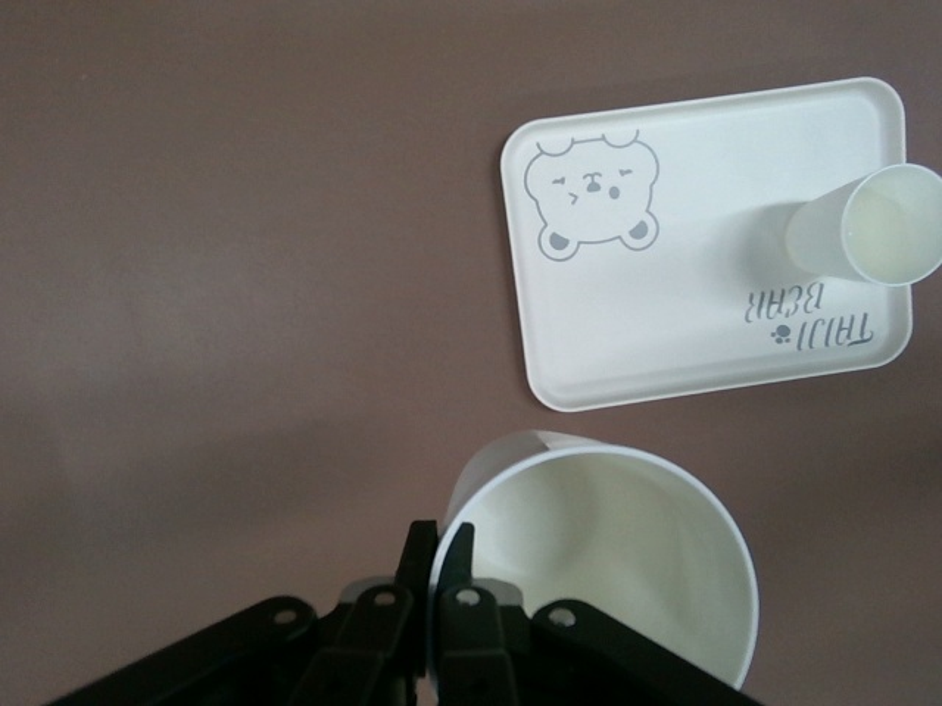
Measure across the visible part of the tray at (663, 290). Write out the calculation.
Actual size ≈ 22.2 cm
Edge pixels: (696, 101), (733, 386)
Size in the image = √((733 - 696)² + (386 - 101)²) = 287 px
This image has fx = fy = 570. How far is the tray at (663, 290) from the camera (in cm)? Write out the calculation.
Depth = focal length × actual size / size in the image = 570 × 22.2 / 287 = 44.1 cm
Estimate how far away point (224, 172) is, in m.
0.426
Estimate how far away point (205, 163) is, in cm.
42.4
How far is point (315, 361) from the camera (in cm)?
44.6
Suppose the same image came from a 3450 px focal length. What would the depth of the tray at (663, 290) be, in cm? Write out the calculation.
Depth = focal length × actual size / size in the image = 3450 × 22.2 / 287 = 266.9 cm
